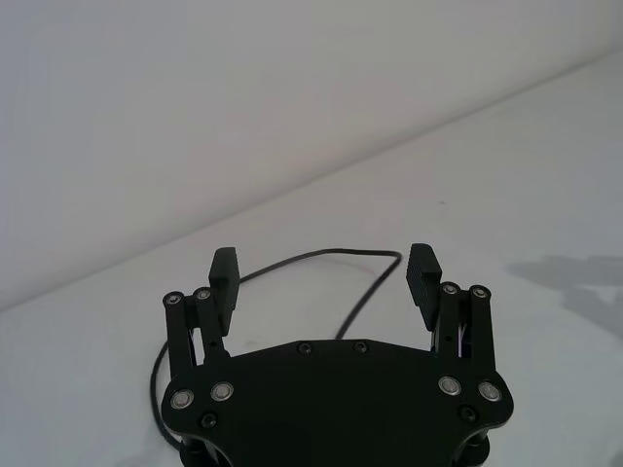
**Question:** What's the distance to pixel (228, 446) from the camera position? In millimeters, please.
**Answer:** 95 mm from the camera.

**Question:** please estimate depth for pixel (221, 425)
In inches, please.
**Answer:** I'd estimate 3.9 in.

